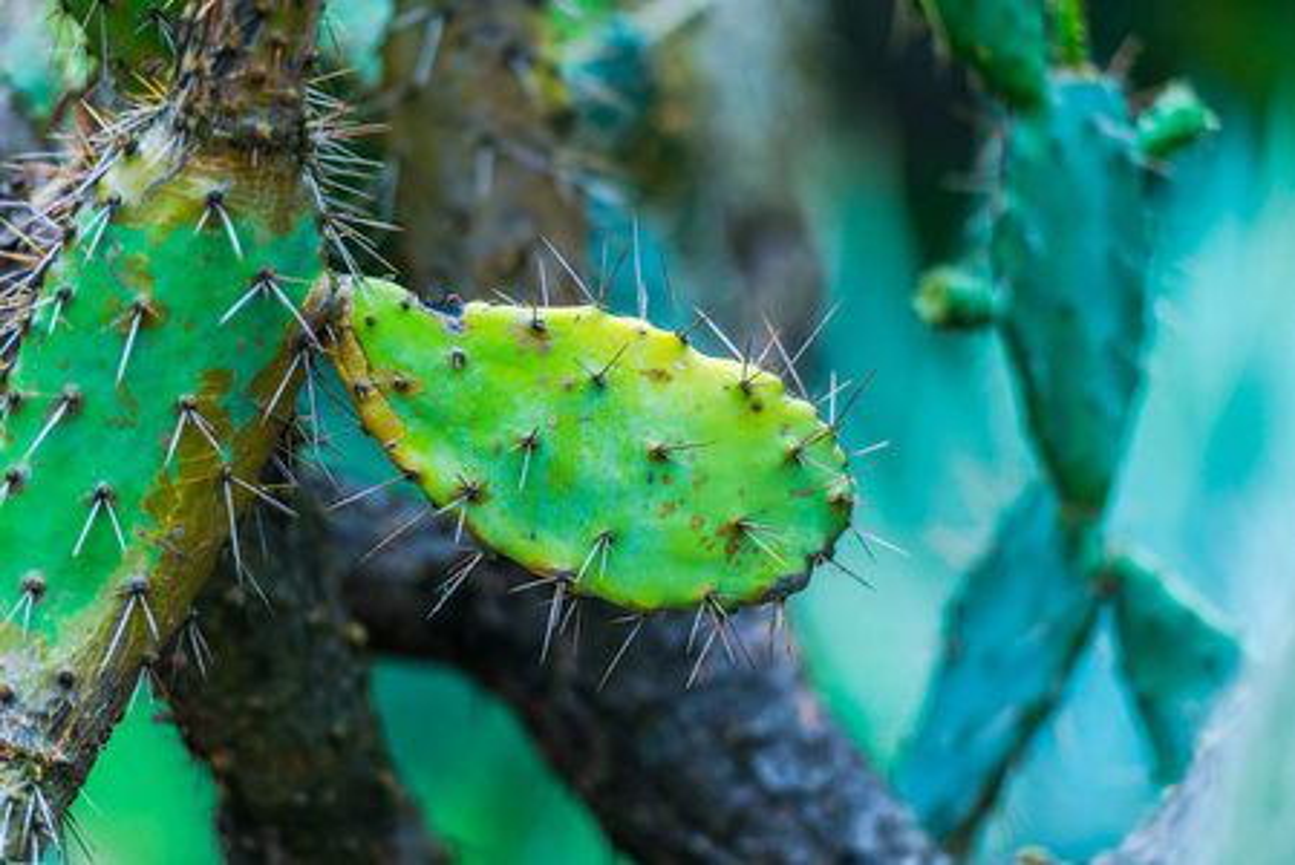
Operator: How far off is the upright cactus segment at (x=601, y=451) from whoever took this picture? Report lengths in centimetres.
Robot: 61.6 centimetres
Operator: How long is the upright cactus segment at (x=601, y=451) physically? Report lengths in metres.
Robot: 0.165 metres
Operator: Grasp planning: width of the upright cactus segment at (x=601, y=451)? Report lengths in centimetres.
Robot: 8.4 centimetres
